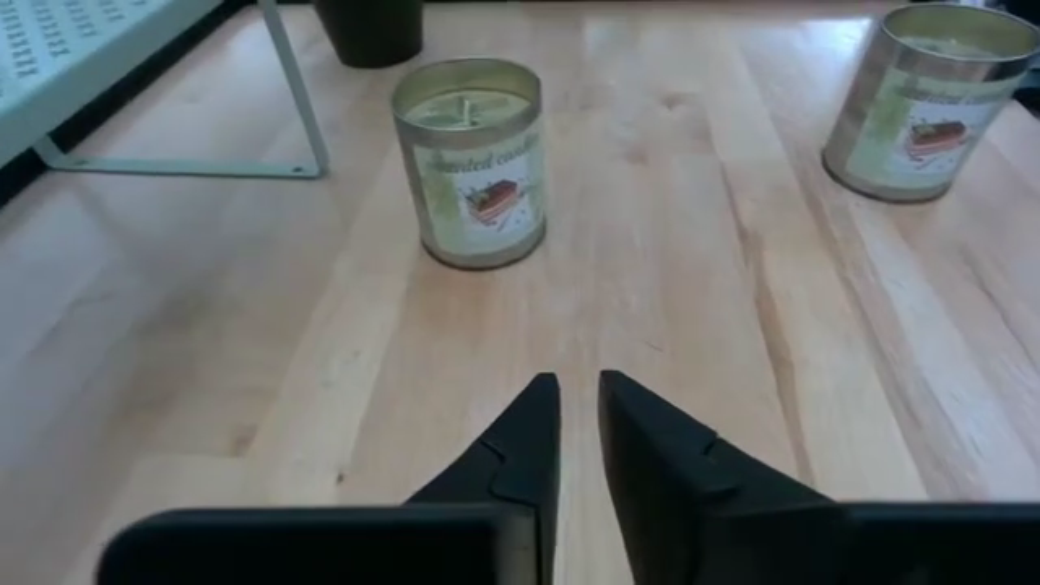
Compute the depth of the candle tin at (951, 95) in camera coordinates. Give it in millimetres. Answer in a sentence.
The depth at the candle tin at (951, 95) is 271 millimeters.
What's the biggest dimension of the candle jar at (467, 99)? Give it in millimetres. Answer in a sentence.
The real-world length of the candle jar at (467, 99) comes to approximately 109 millimeters.
Is the candle jar at (467, 99) small enough across to fit a 40 millimeters opening? Answer yes or no.
no
The candle jar at (467, 99) and the black pot at (374, 26): which of them is farther from the lens? Answer in a sentence.
Between the candle jar at (467, 99) and the black pot at (374, 26), the more distant from the lens is the black pot.
